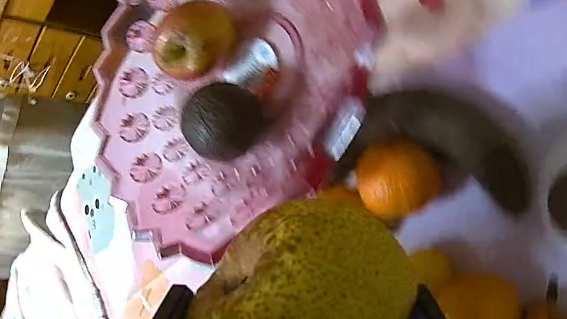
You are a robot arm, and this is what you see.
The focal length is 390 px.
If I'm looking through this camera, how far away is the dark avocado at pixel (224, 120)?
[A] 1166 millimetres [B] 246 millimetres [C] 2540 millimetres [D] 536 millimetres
B

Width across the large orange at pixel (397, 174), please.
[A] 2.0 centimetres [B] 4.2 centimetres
B

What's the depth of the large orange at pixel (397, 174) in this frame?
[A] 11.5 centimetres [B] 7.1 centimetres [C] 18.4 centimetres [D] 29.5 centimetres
C

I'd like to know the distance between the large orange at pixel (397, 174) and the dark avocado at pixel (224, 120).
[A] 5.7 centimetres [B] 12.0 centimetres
B

